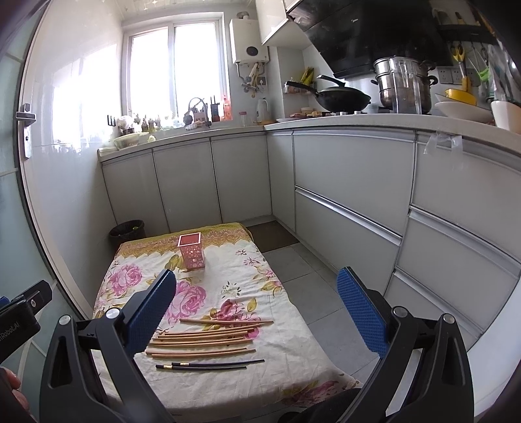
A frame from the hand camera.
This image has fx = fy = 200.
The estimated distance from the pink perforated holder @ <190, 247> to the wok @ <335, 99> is 979 millimeters.
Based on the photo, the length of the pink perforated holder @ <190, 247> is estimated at 125 millimeters.
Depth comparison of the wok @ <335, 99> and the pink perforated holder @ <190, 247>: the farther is the wok.
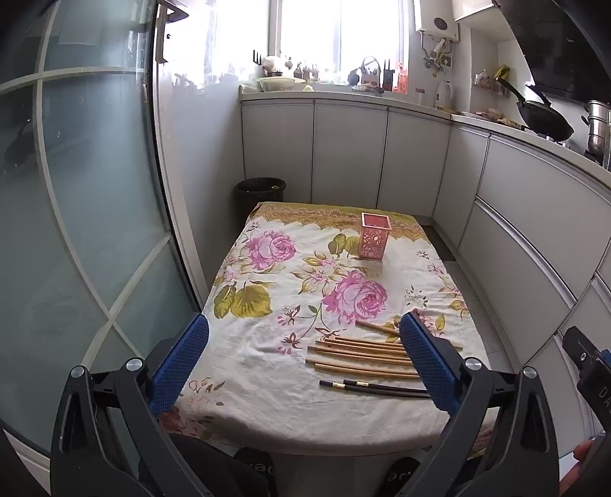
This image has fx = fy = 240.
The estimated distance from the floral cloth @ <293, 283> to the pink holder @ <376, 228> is 252 millimeters.
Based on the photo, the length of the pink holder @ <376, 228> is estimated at 125 millimeters.
